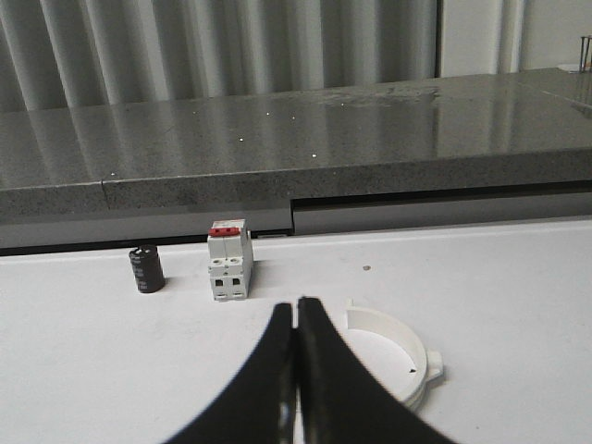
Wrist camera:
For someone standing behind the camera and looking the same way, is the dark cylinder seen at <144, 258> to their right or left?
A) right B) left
B)
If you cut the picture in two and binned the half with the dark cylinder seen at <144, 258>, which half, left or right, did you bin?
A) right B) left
B)
